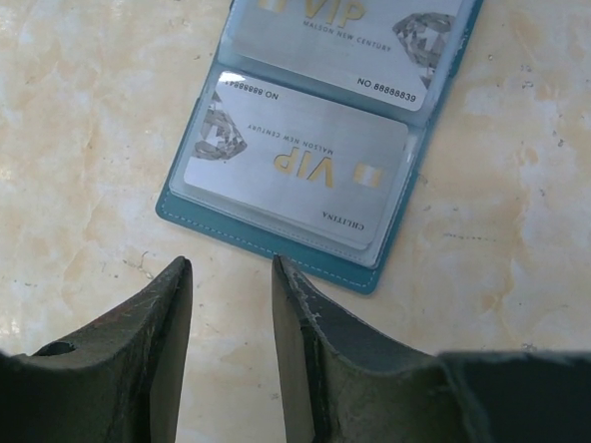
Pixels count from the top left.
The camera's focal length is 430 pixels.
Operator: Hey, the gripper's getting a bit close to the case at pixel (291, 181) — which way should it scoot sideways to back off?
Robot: Left
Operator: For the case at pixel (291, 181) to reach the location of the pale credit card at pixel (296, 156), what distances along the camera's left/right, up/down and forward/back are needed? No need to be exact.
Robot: Right by 0 cm, up by 1 cm, back by 0 cm
